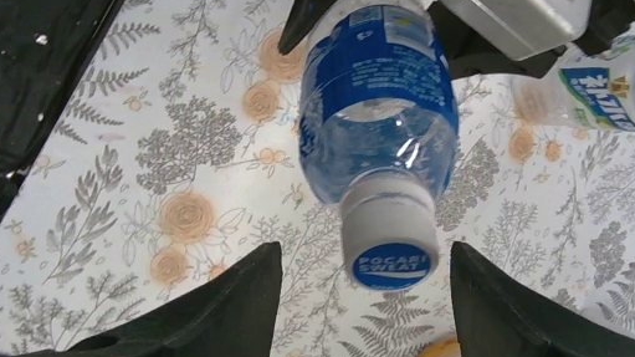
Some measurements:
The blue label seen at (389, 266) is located 0.008 metres from the end effector's fingertips.
